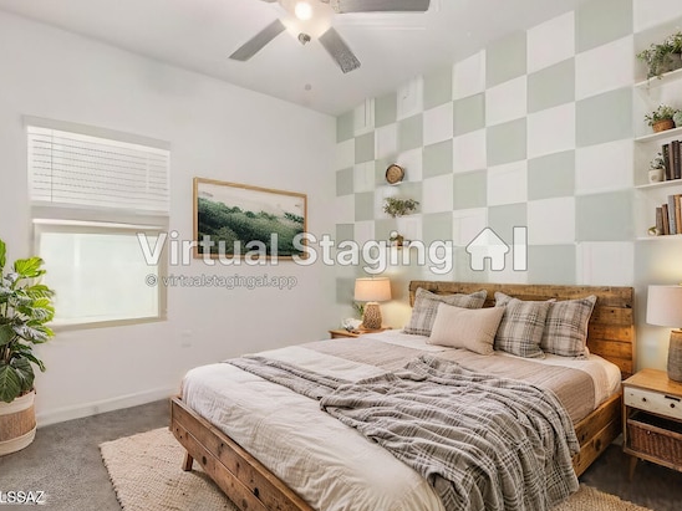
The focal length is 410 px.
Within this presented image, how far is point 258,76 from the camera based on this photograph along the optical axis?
4.05m

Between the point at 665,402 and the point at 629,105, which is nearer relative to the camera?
the point at 665,402

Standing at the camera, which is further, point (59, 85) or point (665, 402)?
point (59, 85)

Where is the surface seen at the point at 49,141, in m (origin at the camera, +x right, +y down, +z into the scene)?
(-2.26, -0.88, 3.17)

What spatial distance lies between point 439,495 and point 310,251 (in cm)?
371

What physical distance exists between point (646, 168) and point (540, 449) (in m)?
2.08

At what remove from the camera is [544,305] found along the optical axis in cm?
293

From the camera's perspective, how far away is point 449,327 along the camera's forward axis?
120 inches

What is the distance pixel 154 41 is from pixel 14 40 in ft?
3.17

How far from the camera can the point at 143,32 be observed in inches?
129

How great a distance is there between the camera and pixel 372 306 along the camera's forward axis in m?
4.27

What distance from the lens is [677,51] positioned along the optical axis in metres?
2.57

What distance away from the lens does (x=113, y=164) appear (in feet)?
11.4

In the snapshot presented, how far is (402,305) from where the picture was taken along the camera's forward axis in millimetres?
4315

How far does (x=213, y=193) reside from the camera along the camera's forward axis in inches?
160

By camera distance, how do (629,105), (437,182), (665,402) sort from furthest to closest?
(437,182), (629,105), (665,402)

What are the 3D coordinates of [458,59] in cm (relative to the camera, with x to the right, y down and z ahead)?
(106, -178, 377)

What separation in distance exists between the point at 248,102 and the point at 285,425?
3.60m

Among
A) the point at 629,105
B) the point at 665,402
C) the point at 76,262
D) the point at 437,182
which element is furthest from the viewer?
the point at 437,182

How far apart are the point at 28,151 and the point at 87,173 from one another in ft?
1.35

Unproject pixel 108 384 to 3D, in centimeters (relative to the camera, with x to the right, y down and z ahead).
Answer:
(-192, 107, 341)

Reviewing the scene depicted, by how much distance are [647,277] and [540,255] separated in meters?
0.70

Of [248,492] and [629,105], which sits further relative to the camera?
[629,105]
